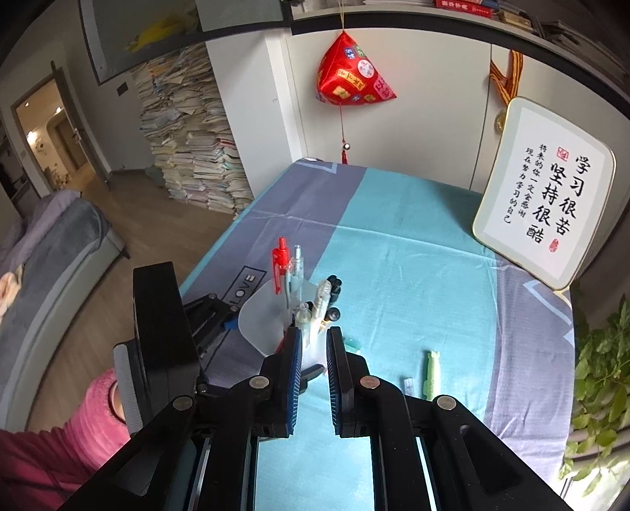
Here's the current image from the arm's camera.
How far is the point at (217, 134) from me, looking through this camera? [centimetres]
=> Roughly 93.3 cm
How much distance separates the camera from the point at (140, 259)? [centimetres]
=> Roughly 120.7 cm
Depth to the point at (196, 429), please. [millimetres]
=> Roughly 58 mm
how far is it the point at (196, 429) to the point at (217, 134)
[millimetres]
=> Roughly 1118 mm
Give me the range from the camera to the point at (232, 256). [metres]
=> Roughly 0.372 m
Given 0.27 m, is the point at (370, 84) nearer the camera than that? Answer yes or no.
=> No
